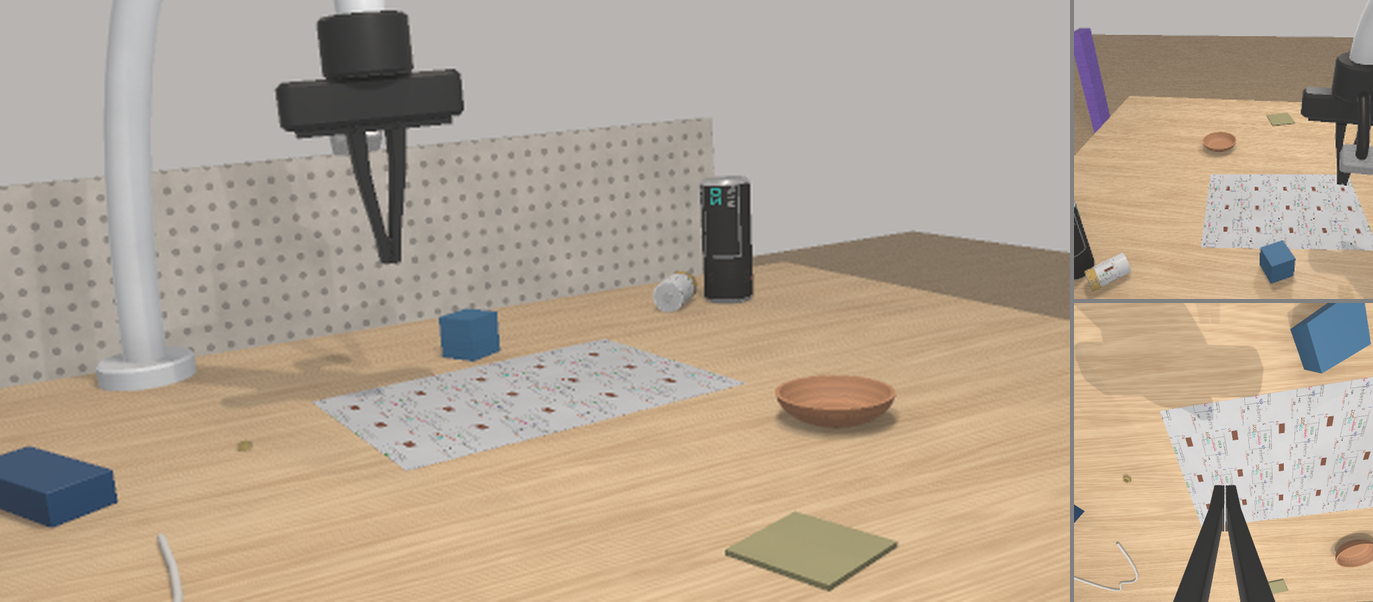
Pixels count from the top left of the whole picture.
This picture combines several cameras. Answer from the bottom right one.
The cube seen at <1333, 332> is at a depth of 14 cm.
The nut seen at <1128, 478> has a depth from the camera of 25 cm.
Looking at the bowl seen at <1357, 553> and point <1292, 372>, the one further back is the bowl seen at <1357, 553>.
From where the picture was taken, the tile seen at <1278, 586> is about 41 cm away.
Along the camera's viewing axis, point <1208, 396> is 20 cm out.
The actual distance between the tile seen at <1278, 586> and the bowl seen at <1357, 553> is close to 20 cm.
